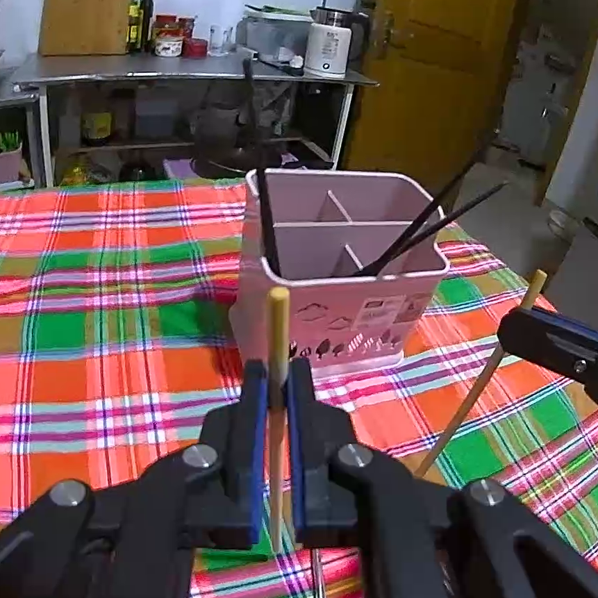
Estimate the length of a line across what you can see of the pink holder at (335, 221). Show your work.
True size ≈ 16.9 cm
Opposite edges: (329, 376), (353, 172)
Apparent size = sqrt((353 - 329)^2 + (376 - 172)^2) = 205 px
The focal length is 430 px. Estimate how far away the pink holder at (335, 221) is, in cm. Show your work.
Distance from the camera = focal length * true size / apparent size = 430 * 16.9 / 205 = 35.4 cm
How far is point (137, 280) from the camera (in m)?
0.398
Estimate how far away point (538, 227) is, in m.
2.398
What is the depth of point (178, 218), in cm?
51.8
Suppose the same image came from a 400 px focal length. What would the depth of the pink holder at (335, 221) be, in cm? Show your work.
Distance from the camera = focal length * true size / apparent size = 400 * 16.9 / 205 = 33.0 cm
